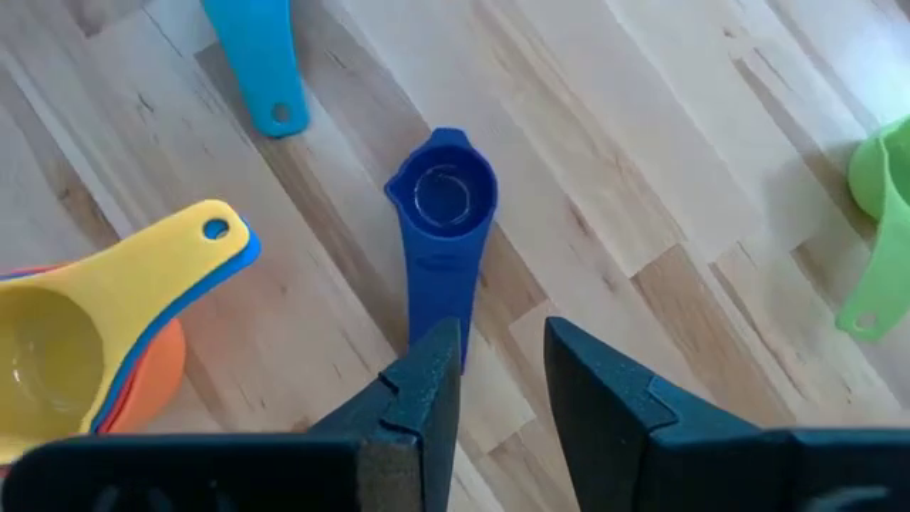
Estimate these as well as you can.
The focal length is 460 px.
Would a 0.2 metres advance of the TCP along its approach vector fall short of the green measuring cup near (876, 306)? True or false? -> false
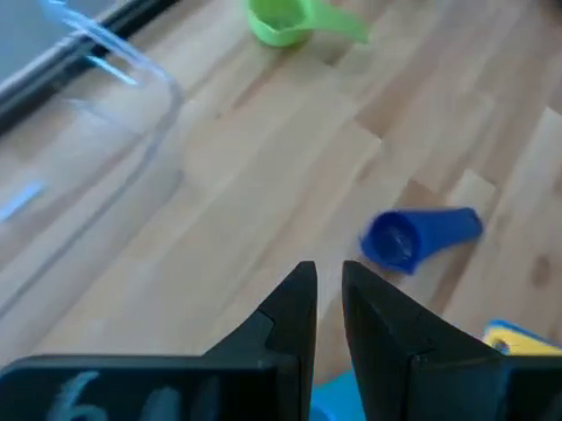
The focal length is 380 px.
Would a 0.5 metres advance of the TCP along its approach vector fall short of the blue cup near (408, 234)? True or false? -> false
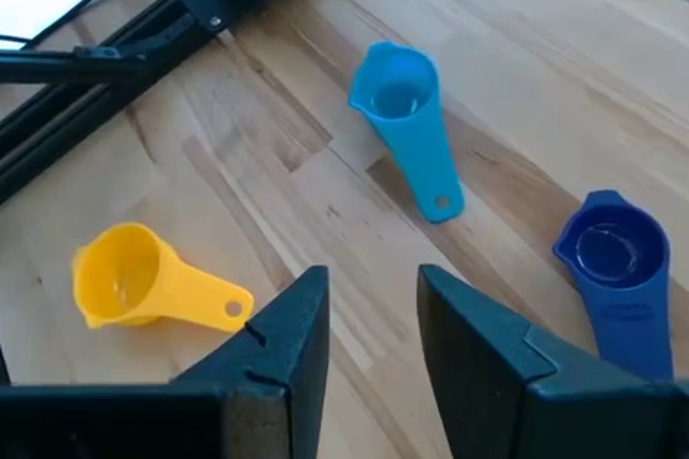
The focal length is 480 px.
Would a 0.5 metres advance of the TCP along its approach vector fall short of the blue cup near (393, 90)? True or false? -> false
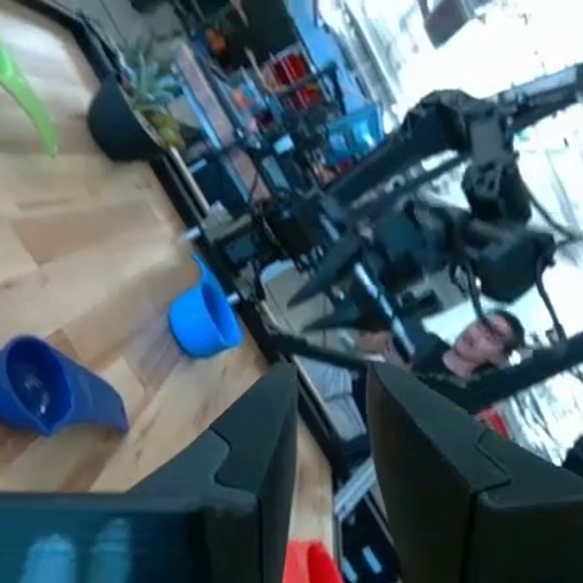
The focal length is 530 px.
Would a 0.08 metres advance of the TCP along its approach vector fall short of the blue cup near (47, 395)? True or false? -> true
